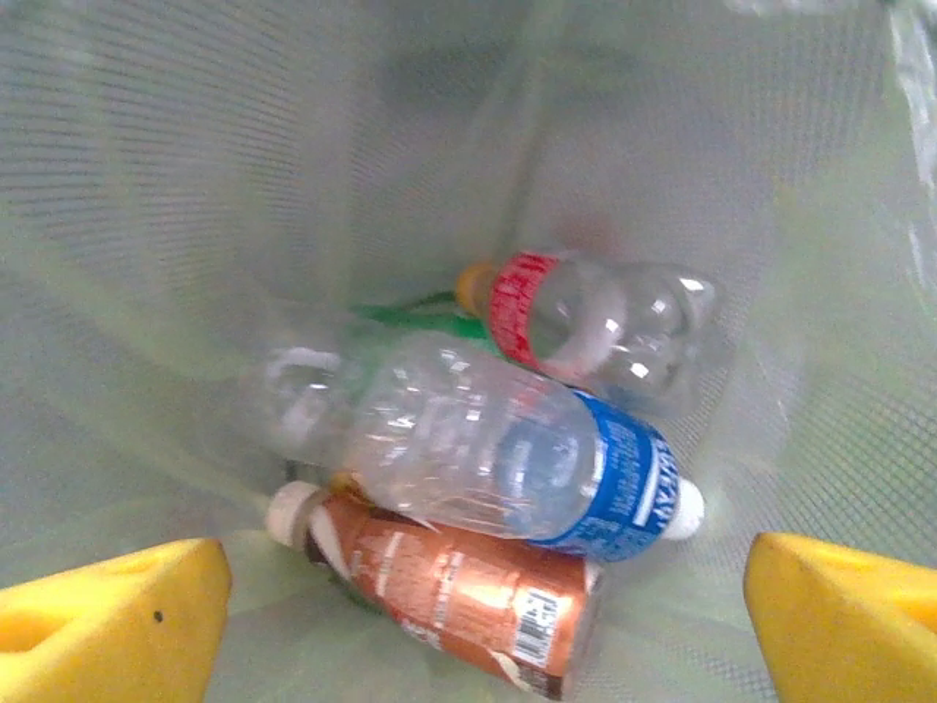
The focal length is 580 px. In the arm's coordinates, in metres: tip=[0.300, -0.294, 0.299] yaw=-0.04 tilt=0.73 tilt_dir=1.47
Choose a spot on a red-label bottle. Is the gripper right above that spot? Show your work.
Red-label bottle: at (586, 315)
Going straight down, the gripper lands at: (464, 538)
Gap right in the image ≈ 0.049 m
Gap up in the image ≈ 0.089 m
Image right, in the arm's axes = (cos(yaw), sin(yaw)) = (cos(-0.04), sin(-0.04)) = (0.999, -0.040)
Image up, in the arm's axes = (-sin(yaw), cos(yaw)) = (0.040, 0.999)
Move = gap right × image right + gap up × image up = 0.049 × (0.999, -0.040) + 0.089 × (0.040, 0.999) = (0.053, 0.087) m
New position = tip + move = (0.300, -0.294) + (0.053, 0.087) = (0.353, -0.207) m
Distance to move = √(0.053² + 0.087²) = 0.102 m
Lined up (within 0.02 m)? 0.102 ≥ 0.02, so no
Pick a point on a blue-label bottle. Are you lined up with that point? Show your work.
Blue-label bottle: at (513, 462)
Going straight down, the gripper lands at: (464, 538)
Gap right in the image ≈ 0.015 m
Gap up in the image ≈ 0.027 m
Image right, in the arm's axes = (cos(yaw), sin(yaw)) = (cos(-0.04), sin(-0.04)) = (0.999, -0.040)
Image up, in the arm's axes = (-sin(yaw), cos(yaw)) = (0.040, 0.999)
Move = gap right × image right + gap up × image up = 0.015 × (0.999, -0.040) + 0.027 × (0.040, 0.999) = (0.016, 0.026) m
New position = tip + move = (0.300, -0.294) + (0.016, 0.026) = (0.316, -0.268) m
Distance to move = √(0.016² + 0.026²) = 0.031 m
Lined up (within 0.02 m)? 0.031 ≥ 0.02, so no
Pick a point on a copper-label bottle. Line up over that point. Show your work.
Copper-label bottle: at (454, 586)
Going straight down, the gripper lands at: (464, 538)
Gap right in the image ≈ -0.004 m
Gap up in the image ≈ -0.019 m
Image right, in the arm's axes = (cos(yaw), sin(yaw)) = (cos(-0.04), sin(-0.04)) = (0.999, -0.040)
Image up, in the arm's axes = (-sin(yaw), cos(yaw)) = (0.040, 0.999)
Move = gap right × image right + gap up × image up = -0.004 × (0.999, -0.040) + (-0.019) × (0.040, 0.999) = (-0.005, -0.019) m
New position = tip + move = (0.300, -0.294) + (-0.005, -0.019) = (0.295, -0.313) m
Distance to move = √((-0.005)² + (-0.019)²) = 0.01965 m
Lined up before moving (within 0.02 m)? 0.01965 < 0.02, so yes
